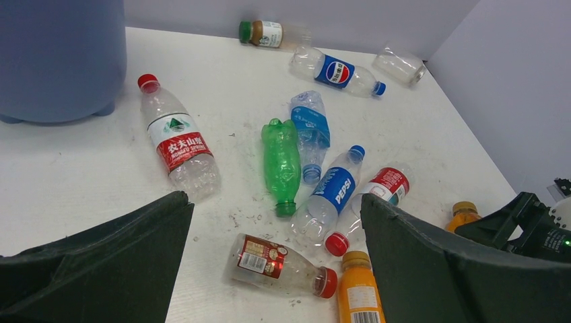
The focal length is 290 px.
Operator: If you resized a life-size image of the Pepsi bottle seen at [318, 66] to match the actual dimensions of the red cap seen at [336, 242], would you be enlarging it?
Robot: no
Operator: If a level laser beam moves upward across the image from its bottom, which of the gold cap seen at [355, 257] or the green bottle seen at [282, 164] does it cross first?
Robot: the gold cap
